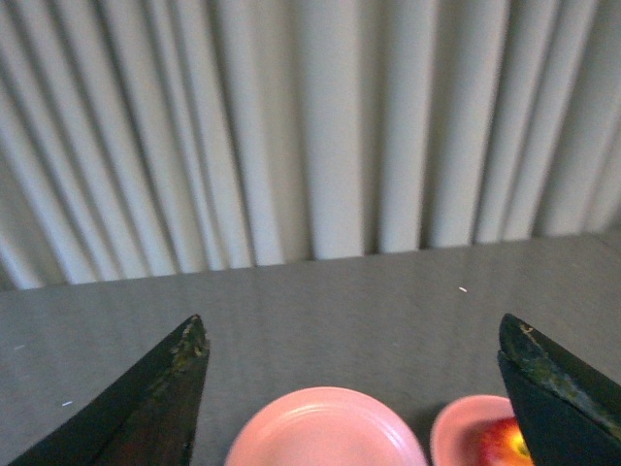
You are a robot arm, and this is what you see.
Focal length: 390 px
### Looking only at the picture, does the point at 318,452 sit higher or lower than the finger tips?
lower

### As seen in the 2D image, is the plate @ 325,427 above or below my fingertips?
below

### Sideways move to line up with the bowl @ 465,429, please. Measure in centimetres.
right 15.1

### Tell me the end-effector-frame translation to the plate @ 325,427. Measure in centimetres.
right 0.9, down 33.0, forward 19.1

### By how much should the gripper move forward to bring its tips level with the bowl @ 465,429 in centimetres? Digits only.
16.7

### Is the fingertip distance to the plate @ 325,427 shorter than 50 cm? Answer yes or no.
yes

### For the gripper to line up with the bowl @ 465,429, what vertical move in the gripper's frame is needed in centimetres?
down 29.8

